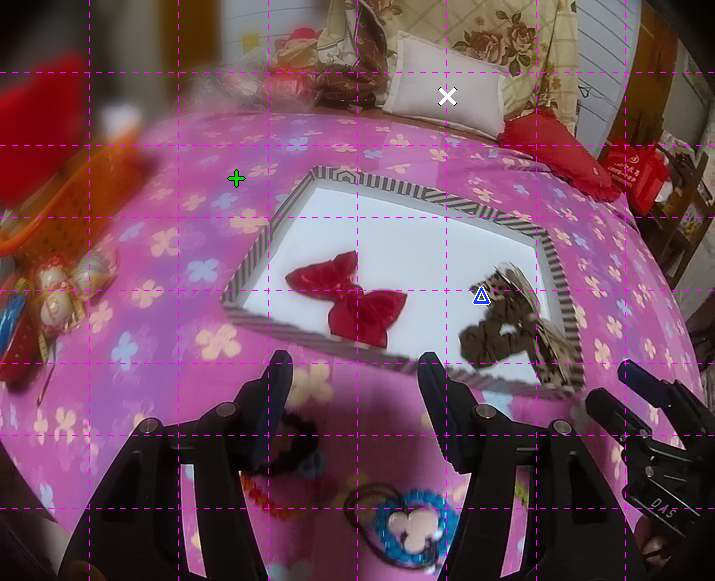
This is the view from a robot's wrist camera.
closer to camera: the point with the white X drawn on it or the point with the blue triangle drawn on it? The point with the blue triangle drawn on it is nearer.
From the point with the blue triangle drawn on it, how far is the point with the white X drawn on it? approx 73.9 cm
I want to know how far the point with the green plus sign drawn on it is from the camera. 37.1 cm, roughly.
